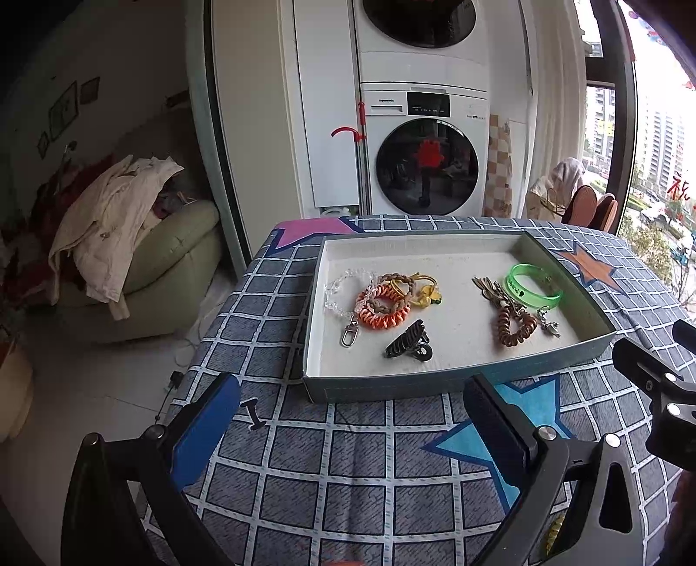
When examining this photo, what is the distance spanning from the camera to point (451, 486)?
13.0cm

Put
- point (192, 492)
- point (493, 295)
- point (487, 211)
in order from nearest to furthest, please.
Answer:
point (192, 492) < point (493, 295) < point (487, 211)

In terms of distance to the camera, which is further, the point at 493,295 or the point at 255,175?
the point at 255,175

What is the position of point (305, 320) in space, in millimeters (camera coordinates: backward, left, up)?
(-265, 46, -22)

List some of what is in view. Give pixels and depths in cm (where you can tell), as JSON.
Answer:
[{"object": "white cabinet", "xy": [326, 131]}, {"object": "floor", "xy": [87, 392]}, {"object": "green sofa", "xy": [174, 253], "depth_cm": 71.0}]

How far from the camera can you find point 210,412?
7.9 centimetres

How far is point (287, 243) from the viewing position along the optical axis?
407mm

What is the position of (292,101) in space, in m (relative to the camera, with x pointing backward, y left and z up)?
(-0.780, 0.217, 0.723)

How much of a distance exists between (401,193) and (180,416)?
1278mm

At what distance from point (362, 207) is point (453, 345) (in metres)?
0.941

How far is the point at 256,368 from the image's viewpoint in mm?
224

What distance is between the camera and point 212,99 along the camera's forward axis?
687mm

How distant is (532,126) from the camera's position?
1021mm

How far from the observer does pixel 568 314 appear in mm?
229

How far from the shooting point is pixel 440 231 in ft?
1.081

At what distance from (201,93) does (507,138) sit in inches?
55.23

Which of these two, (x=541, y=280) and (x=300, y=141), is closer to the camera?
(x=541, y=280)

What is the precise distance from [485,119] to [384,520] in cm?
139.5
